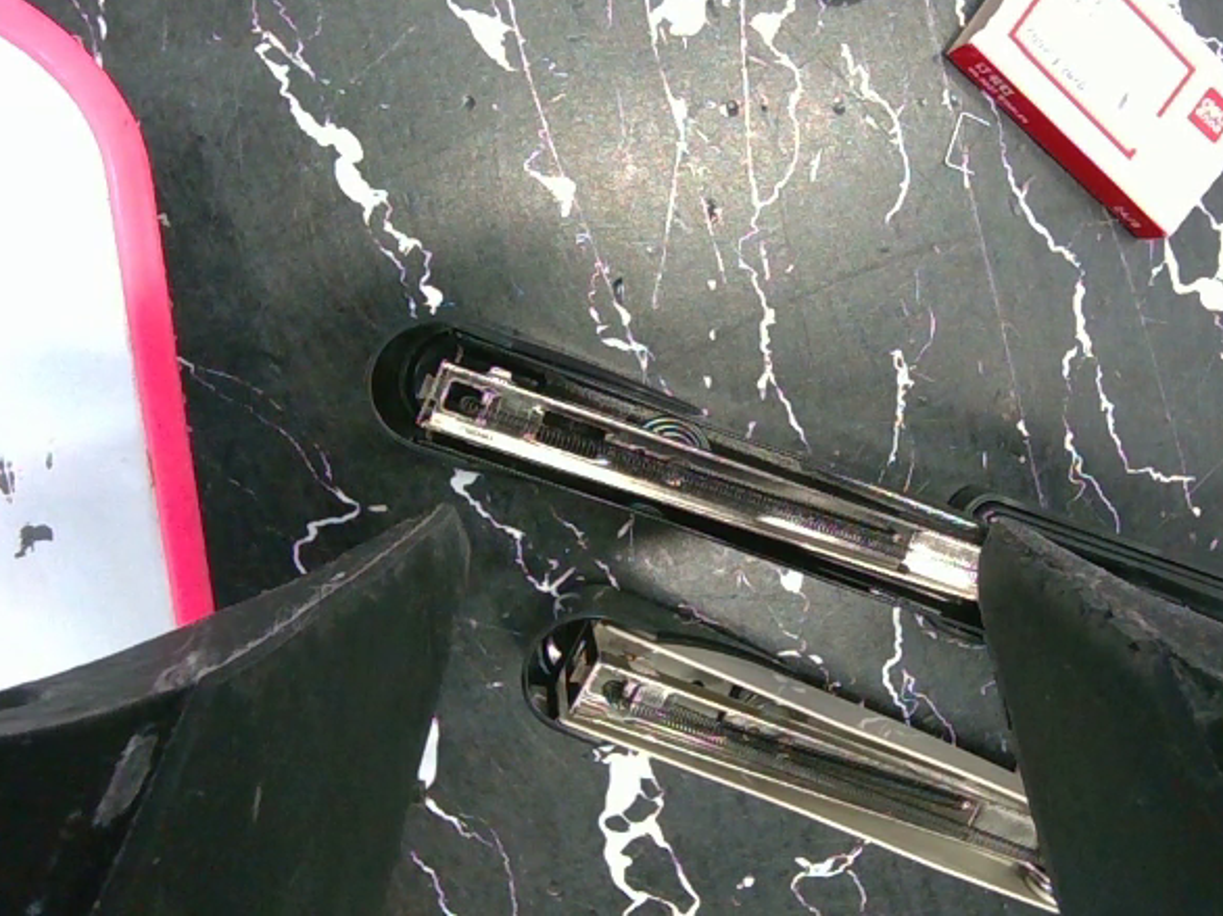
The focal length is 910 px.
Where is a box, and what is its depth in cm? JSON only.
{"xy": [1080, 49], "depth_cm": 20.1}
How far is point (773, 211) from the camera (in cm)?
20.3
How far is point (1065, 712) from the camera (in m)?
0.11
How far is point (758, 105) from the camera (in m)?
0.20
